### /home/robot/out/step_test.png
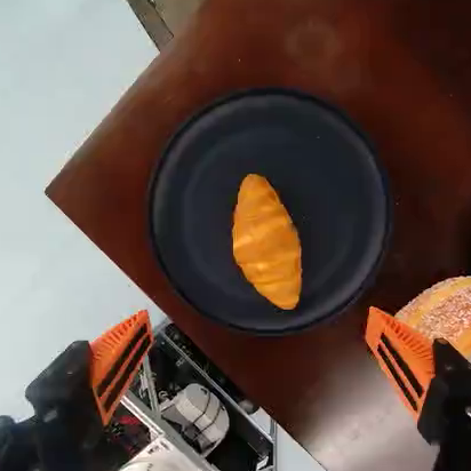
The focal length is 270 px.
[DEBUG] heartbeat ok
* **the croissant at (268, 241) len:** 12.2 cm.
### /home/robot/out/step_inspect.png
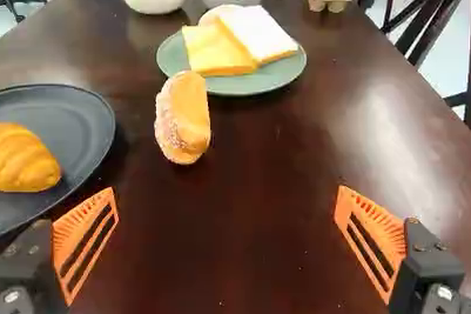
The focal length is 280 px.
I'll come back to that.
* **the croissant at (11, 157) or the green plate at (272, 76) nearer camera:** The croissant.
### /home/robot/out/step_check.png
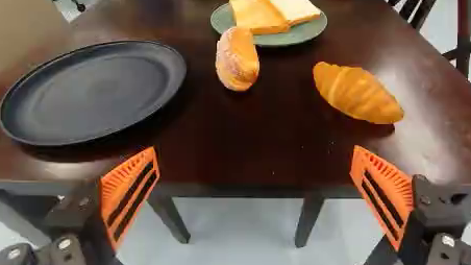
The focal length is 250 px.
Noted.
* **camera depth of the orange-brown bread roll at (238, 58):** 35.5 cm.
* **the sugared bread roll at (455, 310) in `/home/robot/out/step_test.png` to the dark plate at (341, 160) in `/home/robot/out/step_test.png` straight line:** 18.3 cm.
